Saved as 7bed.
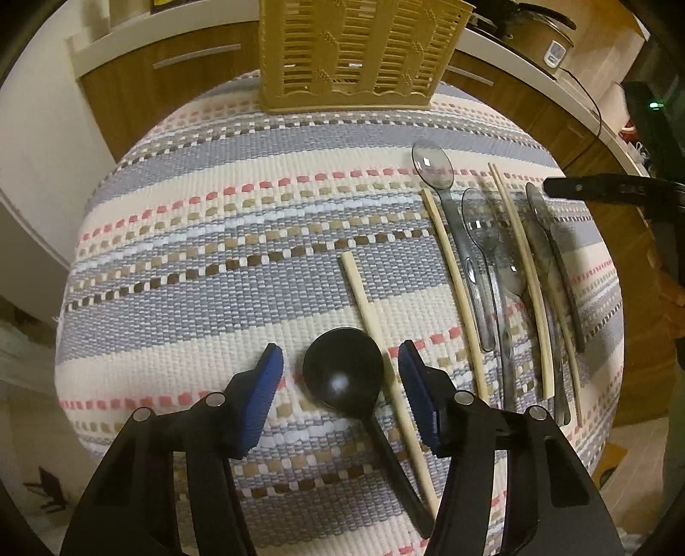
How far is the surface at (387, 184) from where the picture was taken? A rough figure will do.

182mm

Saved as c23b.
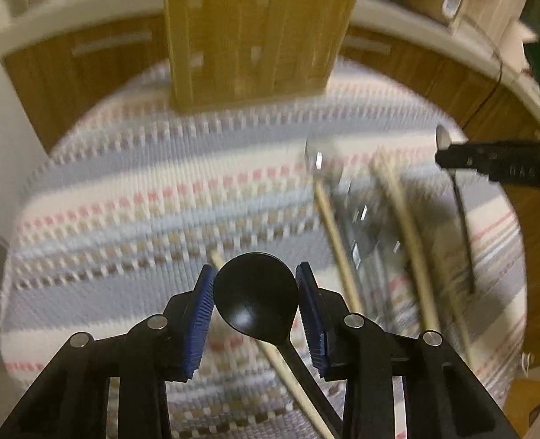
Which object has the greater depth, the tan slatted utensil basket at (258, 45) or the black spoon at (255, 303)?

the tan slatted utensil basket

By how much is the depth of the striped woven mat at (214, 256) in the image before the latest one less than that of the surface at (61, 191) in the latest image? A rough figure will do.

45mm

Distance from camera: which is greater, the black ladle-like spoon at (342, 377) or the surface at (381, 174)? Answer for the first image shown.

the surface at (381, 174)

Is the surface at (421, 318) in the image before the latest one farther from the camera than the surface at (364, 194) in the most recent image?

nope

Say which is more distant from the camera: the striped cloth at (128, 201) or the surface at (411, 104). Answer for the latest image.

the surface at (411, 104)

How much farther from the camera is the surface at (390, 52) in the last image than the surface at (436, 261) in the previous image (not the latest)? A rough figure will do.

301mm

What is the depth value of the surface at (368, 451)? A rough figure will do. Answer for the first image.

115mm

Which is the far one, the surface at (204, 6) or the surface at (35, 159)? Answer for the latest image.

the surface at (35, 159)

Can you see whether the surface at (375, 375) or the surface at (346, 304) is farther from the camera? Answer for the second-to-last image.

the surface at (346, 304)

